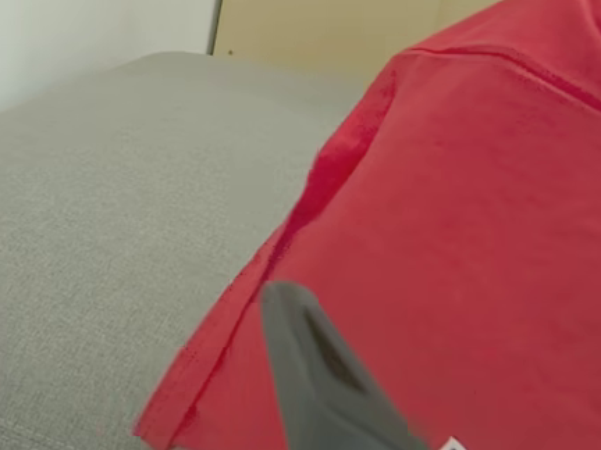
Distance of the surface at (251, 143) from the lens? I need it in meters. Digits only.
0.700
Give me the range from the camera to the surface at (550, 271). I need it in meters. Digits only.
0.209
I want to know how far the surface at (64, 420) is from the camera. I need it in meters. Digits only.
0.351
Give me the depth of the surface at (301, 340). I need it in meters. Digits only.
0.094
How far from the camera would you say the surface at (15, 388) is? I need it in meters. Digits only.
0.357
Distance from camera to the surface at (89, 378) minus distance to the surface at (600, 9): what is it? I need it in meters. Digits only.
0.145
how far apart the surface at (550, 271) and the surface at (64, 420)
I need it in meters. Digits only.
0.257
